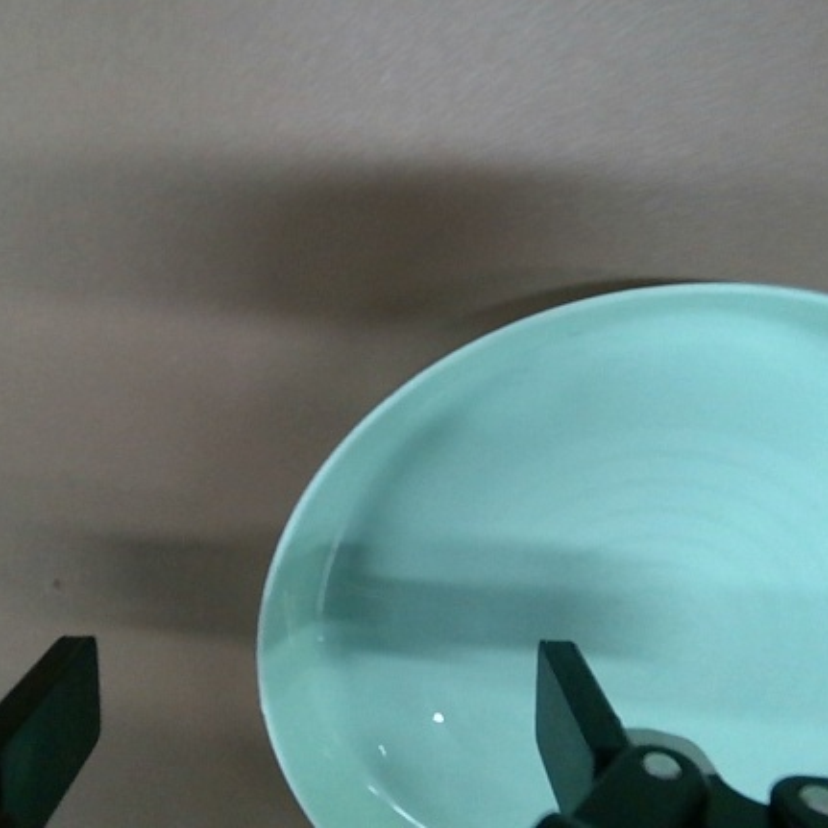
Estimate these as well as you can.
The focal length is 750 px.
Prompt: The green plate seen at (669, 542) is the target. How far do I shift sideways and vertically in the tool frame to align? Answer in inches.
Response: To center the green plate seen at (669, 542) on the tool axis, the gripper moves 3.2 inches to the right and 0.9 inches up.

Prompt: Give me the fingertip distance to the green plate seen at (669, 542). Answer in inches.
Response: Measured at the fingertips, my distance to the green plate seen at (669, 542) is 3.4 inches.

